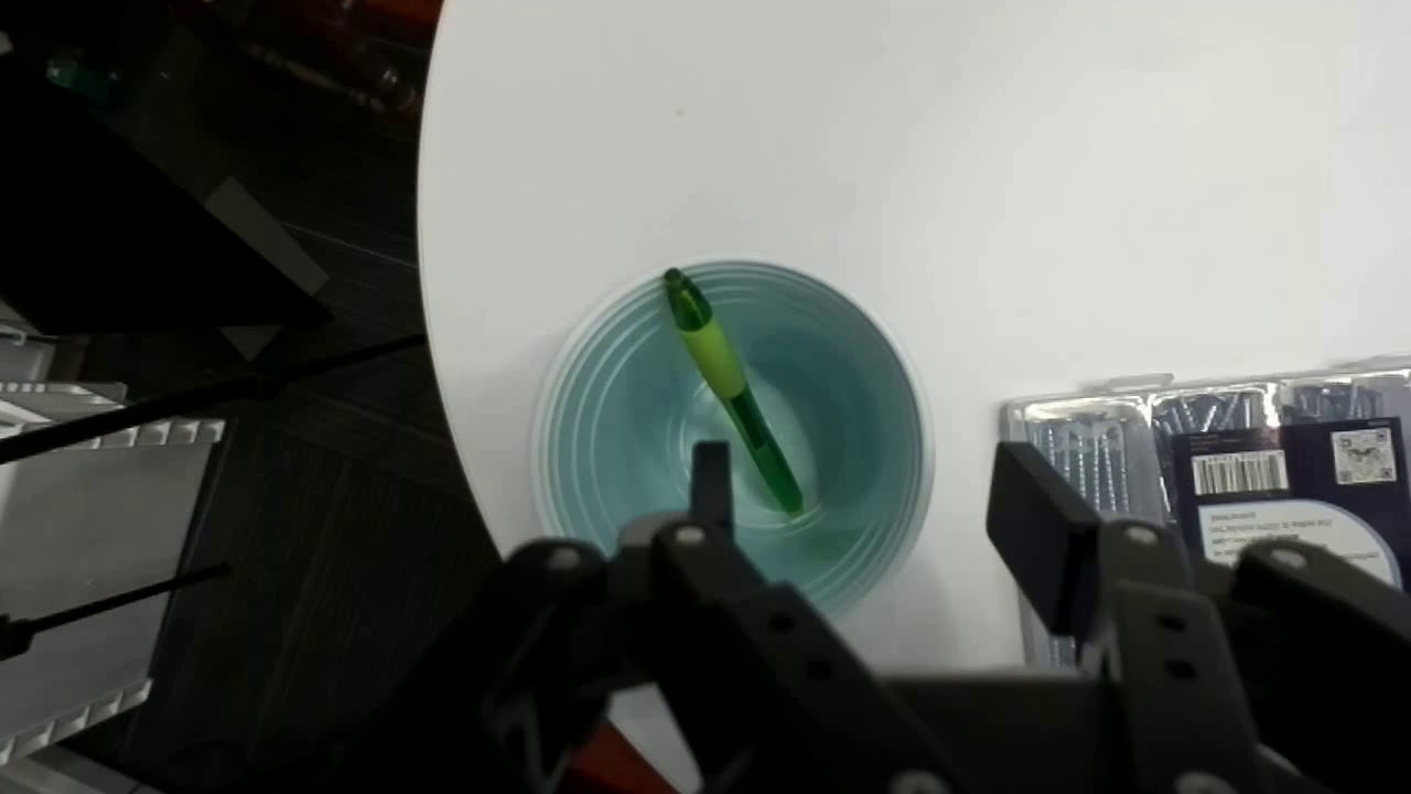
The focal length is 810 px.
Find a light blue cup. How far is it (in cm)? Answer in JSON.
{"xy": [629, 406], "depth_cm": 24.0}
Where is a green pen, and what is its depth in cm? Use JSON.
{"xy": [702, 334], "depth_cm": 19.9}
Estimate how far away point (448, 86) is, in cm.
32.5
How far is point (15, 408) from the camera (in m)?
0.860
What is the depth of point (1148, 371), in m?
0.282
